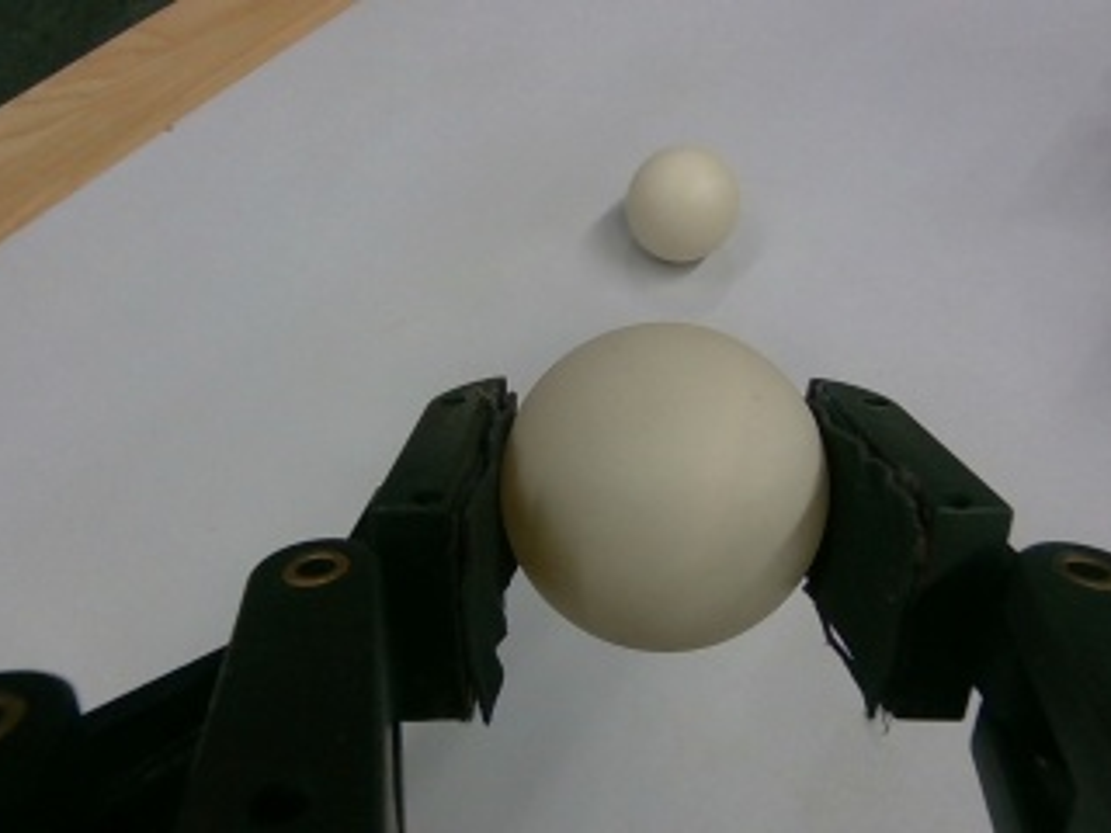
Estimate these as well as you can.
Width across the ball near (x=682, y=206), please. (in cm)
4
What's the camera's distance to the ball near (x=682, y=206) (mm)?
253
